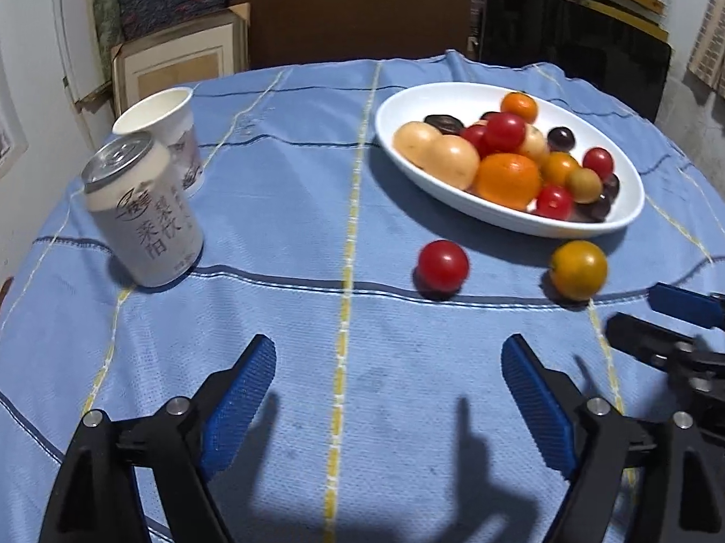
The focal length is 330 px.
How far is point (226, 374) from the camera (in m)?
0.09
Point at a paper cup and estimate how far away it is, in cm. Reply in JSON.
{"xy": [165, 128], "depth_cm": 18.7}
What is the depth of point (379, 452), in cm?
13.1
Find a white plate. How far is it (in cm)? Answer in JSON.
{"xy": [398, 112], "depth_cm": 29.4}
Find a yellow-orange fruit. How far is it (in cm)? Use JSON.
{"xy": [578, 270], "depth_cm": 17.0}
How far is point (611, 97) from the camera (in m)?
0.48
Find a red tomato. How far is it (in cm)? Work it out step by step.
Position in the image: (442, 265)
Edge pixels: (418, 260), (468, 272)
Size in the image = sqrt((468 - 418)**2 + (272 - 260)**2) = 51 px
True size ~ 2.8 cm
Depth = focal length * true size / size in the image = 330 * 2.8 / 51 = 18.1 cm
